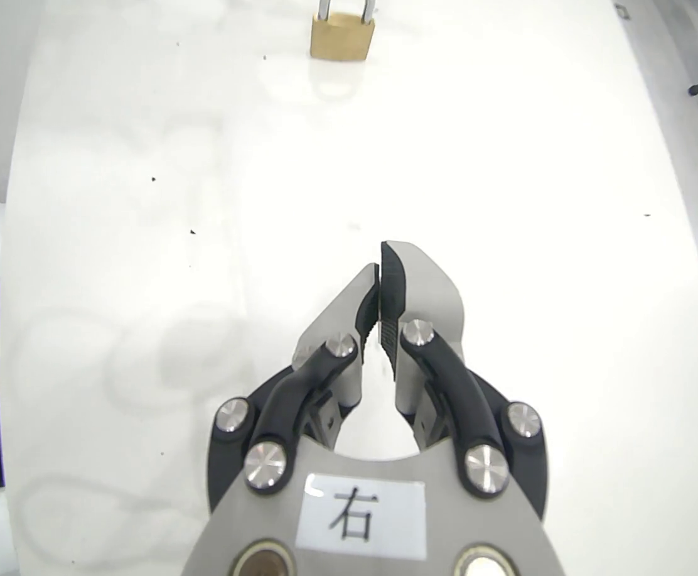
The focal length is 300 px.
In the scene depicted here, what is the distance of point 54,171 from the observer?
7.28 inches

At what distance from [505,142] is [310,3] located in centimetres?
20.1

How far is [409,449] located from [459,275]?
0.121 meters

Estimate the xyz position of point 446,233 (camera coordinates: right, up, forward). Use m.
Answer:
(0.073, 0.040, 0.214)

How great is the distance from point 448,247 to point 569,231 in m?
0.114

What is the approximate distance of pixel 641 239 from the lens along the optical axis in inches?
9.72

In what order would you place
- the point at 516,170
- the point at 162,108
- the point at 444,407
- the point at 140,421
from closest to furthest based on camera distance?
the point at 444,407 → the point at 140,421 → the point at 162,108 → the point at 516,170

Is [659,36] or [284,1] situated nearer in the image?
[284,1]

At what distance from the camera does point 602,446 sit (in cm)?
21.7

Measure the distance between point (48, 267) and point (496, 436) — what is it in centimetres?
24.9

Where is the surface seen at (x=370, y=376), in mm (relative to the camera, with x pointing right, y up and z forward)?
(14, -56, 196)

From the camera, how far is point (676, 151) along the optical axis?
271mm

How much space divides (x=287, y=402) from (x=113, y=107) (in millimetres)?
246

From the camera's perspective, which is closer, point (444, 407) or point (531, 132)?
point (444, 407)

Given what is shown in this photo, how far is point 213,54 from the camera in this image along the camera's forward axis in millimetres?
206

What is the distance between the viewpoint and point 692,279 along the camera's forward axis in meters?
0.254

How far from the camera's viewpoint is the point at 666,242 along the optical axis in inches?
9.93

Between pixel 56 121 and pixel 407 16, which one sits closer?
pixel 56 121

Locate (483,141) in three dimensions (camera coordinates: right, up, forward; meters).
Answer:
(0.111, 0.121, 0.228)

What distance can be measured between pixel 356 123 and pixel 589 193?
21.3 centimetres

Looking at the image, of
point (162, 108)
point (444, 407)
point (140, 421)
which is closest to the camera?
point (444, 407)

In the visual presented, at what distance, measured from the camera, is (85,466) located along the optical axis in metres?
0.169

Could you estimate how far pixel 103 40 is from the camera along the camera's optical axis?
0.652 ft
